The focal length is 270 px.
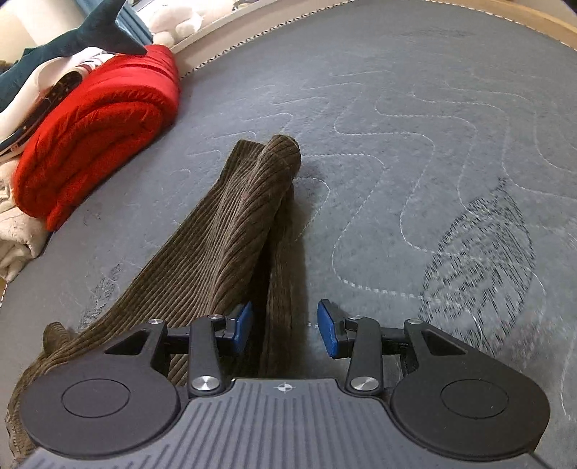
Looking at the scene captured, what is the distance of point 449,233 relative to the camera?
0.156 metres

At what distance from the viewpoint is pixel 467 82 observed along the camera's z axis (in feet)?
0.751

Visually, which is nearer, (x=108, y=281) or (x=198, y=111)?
(x=108, y=281)

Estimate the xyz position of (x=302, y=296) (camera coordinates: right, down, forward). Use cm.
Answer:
(1.2, 3.4, 17.0)

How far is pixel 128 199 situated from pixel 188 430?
495mm

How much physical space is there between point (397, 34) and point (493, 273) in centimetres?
51.5

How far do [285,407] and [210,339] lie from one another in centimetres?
3.8

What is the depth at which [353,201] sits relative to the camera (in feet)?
0.680

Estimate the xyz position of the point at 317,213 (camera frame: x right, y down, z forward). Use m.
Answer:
(0.026, -0.023, 0.217)

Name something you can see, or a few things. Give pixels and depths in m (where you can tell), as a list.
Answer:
- dark plush toy (72, 40)
- twisted pant leg (249, 216): 0.158 m

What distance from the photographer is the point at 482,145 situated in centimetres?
17.9

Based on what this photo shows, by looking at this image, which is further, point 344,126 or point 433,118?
point 344,126

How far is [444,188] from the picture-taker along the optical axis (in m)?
0.176

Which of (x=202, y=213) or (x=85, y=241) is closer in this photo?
(x=202, y=213)

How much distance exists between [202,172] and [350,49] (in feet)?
1.187

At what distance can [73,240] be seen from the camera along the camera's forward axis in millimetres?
511

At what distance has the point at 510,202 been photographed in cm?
14.4

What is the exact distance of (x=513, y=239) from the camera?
131 millimetres
